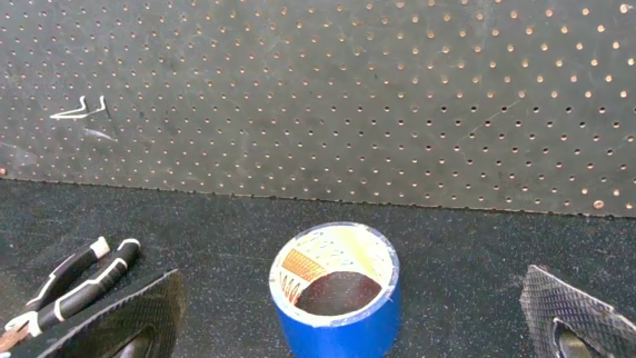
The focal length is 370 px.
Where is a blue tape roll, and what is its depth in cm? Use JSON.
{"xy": [351, 335], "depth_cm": 21.4}
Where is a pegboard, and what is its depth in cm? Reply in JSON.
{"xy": [487, 85], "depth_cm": 31.4}
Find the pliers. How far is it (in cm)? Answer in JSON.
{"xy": [50, 308], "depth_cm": 29.5}
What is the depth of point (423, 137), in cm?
34.8
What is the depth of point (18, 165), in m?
0.489
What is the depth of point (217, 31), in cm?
34.9
